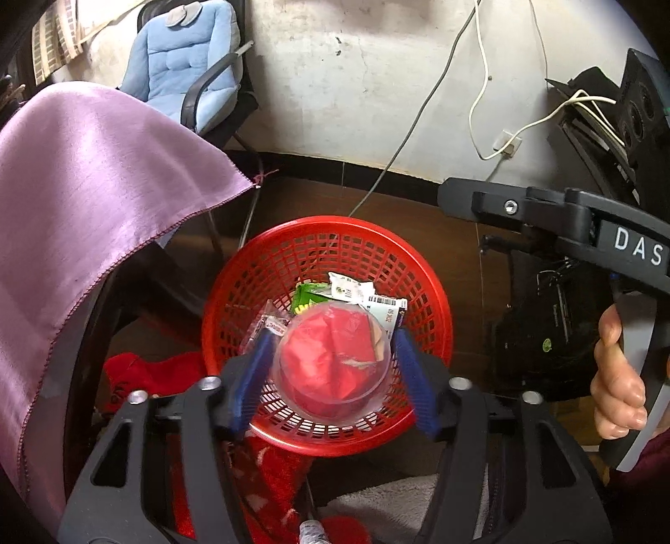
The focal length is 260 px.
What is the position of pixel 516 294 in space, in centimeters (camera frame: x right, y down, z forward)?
(62.1, 8.7, 72.9)

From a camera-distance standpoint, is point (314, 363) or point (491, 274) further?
point (491, 274)

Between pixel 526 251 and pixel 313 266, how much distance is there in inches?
37.03

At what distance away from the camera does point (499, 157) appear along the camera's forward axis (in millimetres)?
683

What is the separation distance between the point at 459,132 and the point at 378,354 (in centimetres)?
81.3

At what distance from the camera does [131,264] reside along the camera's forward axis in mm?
154

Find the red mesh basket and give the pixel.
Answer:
(435, 317)

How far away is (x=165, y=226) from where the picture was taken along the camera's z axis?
4.12 inches

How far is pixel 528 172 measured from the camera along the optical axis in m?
0.68

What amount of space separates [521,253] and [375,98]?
2.478 feet

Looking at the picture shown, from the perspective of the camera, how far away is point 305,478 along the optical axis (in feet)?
0.76

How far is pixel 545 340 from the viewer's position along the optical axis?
17.20 inches

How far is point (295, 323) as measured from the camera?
0.411 ft

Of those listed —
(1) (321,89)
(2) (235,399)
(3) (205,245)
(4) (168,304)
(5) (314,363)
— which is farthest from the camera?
(3) (205,245)

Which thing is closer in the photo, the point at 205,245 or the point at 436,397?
the point at 436,397

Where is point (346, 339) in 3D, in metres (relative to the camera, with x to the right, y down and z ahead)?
(0.005, 0.031, 0.112)

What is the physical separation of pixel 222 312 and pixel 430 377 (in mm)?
180

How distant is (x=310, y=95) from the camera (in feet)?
2.20
